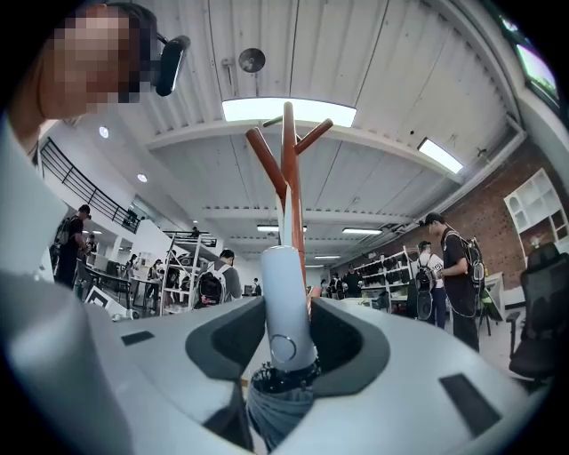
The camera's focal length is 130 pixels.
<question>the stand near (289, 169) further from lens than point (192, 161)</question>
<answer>no</answer>
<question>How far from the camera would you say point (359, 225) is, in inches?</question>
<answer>148.5</answer>
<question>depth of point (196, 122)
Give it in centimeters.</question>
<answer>123.2</answer>
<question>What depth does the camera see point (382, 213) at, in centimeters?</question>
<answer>324.6</answer>
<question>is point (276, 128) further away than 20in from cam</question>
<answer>yes</answer>
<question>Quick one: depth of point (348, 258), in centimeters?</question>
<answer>513.9</answer>
